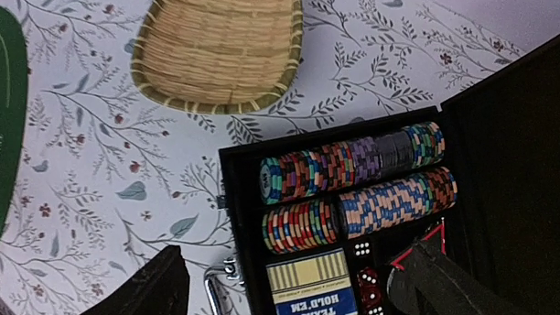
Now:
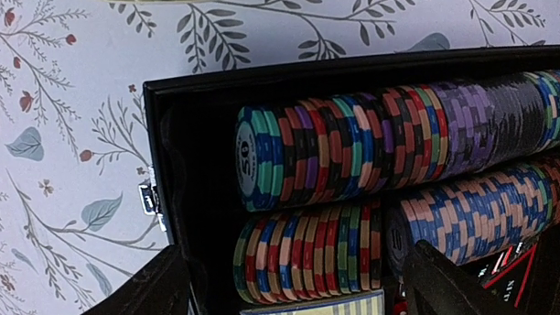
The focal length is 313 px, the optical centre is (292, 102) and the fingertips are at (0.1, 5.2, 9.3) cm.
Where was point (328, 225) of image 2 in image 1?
[304, 205]
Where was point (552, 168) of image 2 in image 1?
[430, 172]
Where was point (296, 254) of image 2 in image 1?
[290, 218]
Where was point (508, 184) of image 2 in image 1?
[398, 182]
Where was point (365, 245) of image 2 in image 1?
[322, 211]
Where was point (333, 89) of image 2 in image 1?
[301, 147]
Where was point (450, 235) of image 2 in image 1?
[364, 205]
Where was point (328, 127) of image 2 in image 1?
[298, 160]
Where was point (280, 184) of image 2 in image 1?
[281, 184]
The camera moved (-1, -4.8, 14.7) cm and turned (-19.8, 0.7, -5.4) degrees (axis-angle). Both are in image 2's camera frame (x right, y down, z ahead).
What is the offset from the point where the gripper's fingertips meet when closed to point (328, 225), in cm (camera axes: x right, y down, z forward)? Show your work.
In image 1: (304, 205)
Lens distortion: small
With the camera's turn undone = (304, 205) rotated by (19.8, -0.7, 5.4) degrees = (295, 94)
Parallax in y = 94 - 225 = -131 px
Pixels from centre = 94 - 102 = -8 px
Depth = (focal length * move down - pixels from centre * move ahead) / parallax = (313 * (-4.8) - (-8) * 14.7) / (-131) = (-1502.4 - (-117.6)) / (-131) = -1384.8 / (-131) = 10.6 cm
Right of the camera ~ 1.3 cm
Down from the camera ~ 4.4 cm
From the fingertips = (right, down, depth) - fingertips = (1.3, 4.4, 10.6) - (0.1, 5.2, 9.3) = (1.2, -0.8, 1.3) cm
Between the fingers? maybe
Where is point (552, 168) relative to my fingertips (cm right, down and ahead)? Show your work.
In image 1: (430, 172)
Lens distortion: too large to triangulate
Estimated depth ~ 11.2 cm
Right of the camera ~ 12.5 cm
Down from the camera ~ 3.2 cm
From the fingertips = (right, down, depth) - fingertips = (12.5, 3.2, 11.2) - (0.1, 5.2, 9.3) = (12.4, -2.0, 1.9) cm
Between the fingers? no
